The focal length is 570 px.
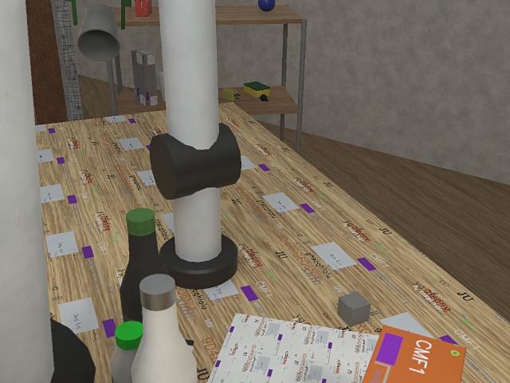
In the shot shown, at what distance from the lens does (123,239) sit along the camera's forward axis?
3.240 feet

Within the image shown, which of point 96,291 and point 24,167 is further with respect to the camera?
point 96,291

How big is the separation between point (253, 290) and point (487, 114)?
7.072 feet

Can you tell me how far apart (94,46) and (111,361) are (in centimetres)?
70.2

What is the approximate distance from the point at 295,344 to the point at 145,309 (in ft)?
1.067

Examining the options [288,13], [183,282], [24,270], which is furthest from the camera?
[288,13]

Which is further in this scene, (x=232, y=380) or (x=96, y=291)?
(x=96, y=291)

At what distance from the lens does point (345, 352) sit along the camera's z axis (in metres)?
0.742

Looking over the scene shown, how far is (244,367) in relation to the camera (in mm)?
716

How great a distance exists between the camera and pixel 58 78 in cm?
292.8

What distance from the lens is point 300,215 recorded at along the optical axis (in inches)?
42.27

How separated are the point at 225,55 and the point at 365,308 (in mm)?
2873

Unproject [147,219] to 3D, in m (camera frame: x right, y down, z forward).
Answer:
(-0.110, 0.029, 0.583)

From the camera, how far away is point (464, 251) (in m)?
2.172

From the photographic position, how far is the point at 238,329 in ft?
2.561

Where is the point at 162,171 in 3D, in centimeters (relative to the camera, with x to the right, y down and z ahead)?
(-13.3, -2.9, 80.8)

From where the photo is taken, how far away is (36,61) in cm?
285.2
